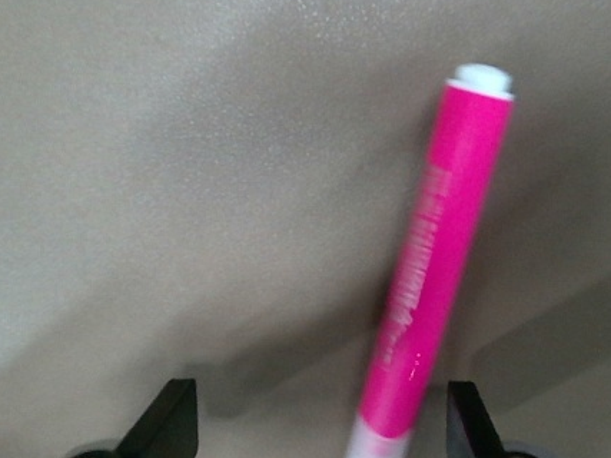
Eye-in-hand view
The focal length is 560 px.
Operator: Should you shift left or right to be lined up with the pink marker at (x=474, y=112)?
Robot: Right.
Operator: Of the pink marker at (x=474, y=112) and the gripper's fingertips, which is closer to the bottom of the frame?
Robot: The gripper's fingertips.
